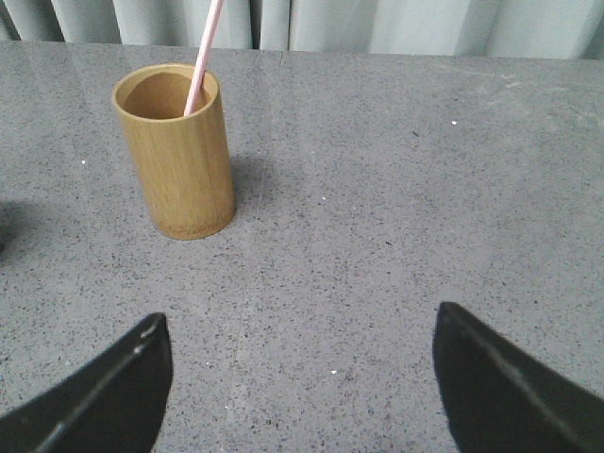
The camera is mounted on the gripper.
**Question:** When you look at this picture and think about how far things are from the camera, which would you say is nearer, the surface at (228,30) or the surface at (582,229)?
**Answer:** The surface at (582,229)

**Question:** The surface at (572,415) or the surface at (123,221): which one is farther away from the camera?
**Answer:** The surface at (123,221)

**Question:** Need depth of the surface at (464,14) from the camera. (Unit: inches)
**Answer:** 24.3 inches

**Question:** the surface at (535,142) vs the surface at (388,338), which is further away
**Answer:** The surface at (535,142)

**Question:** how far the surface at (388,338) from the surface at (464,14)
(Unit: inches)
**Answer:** 18.5 inches

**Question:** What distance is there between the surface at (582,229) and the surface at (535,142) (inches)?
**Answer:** 5.2 inches

